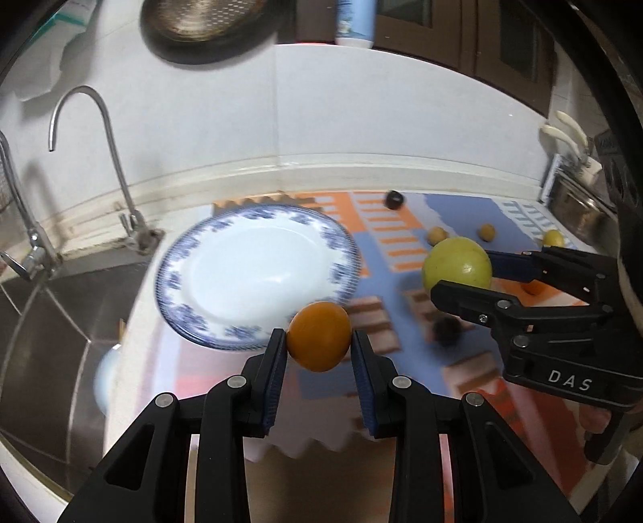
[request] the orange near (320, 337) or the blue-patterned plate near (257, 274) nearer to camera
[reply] orange
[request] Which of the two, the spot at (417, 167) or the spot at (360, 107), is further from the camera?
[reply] spot at (417, 167)
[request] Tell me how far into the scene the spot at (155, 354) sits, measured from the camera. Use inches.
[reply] 6.8
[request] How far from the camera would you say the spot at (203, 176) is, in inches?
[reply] 13.5
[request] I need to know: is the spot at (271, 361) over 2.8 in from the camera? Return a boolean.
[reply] true
